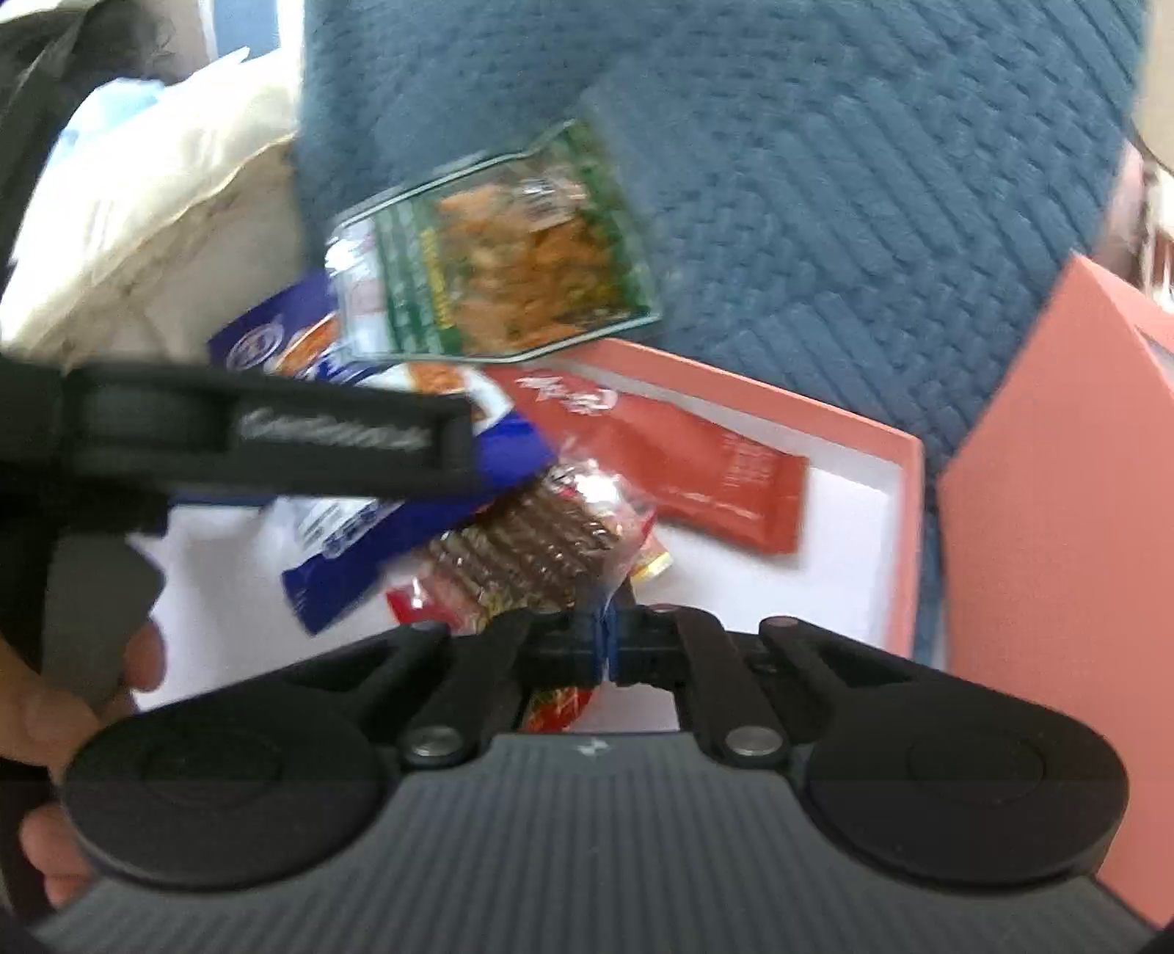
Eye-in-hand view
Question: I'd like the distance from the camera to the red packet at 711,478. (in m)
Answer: 0.209 meters

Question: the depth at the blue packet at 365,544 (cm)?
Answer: 19.3 centimeters

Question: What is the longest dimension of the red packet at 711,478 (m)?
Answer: 0.127 meters

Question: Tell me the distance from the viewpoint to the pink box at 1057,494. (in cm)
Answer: 13.6 centimeters

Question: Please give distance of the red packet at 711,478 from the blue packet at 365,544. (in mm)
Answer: 136 millimeters

